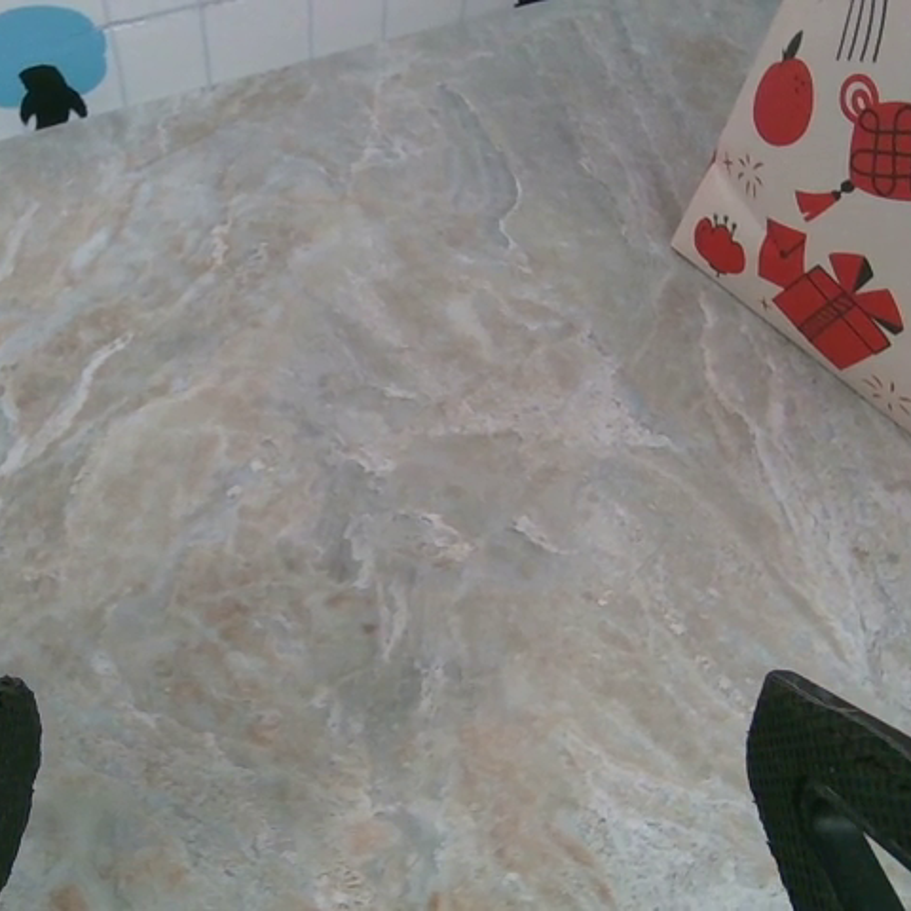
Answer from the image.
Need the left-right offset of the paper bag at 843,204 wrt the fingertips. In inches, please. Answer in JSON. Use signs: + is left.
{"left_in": -7.2}
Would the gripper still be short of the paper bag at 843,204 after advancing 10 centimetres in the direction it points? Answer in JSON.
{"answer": true}
